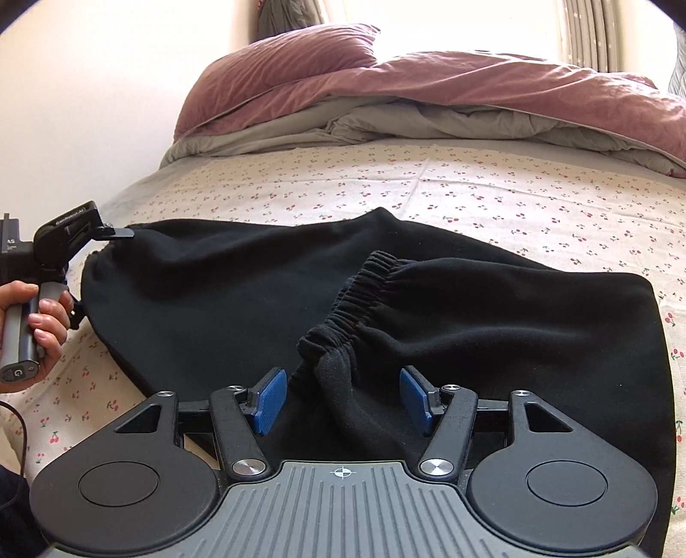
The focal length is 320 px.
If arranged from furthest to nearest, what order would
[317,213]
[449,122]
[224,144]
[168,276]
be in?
[224,144] → [449,122] → [317,213] → [168,276]

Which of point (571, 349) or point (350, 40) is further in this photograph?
point (350, 40)

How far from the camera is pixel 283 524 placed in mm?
42

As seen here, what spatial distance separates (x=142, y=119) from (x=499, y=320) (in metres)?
1.815

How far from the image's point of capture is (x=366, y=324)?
18.2 centimetres

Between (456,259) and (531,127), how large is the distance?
54.1 centimetres

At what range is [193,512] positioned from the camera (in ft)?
0.134

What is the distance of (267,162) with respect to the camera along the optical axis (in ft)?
2.040

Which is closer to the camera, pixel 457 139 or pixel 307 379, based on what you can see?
pixel 307 379

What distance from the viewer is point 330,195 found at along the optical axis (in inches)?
17.59

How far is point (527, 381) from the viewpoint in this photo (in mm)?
144

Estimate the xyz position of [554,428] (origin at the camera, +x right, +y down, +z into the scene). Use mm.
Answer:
(57, 36, 68)

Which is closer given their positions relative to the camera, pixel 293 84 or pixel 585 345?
pixel 585 345

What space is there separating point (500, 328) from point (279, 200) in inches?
15.45

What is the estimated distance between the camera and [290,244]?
30.9cm

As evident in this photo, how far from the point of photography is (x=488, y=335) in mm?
160

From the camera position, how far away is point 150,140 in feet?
4.344

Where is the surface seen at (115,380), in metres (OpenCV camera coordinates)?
(-0.215, 0.080, 0.238)

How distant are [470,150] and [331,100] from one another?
33.5 cm

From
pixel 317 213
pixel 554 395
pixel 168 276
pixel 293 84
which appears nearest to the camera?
pixel 554 395

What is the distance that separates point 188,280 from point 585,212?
0.469 m

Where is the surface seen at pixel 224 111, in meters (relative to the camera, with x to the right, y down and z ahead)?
(-0.344, -0.530, 0.768)

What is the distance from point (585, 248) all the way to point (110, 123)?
1.787 m
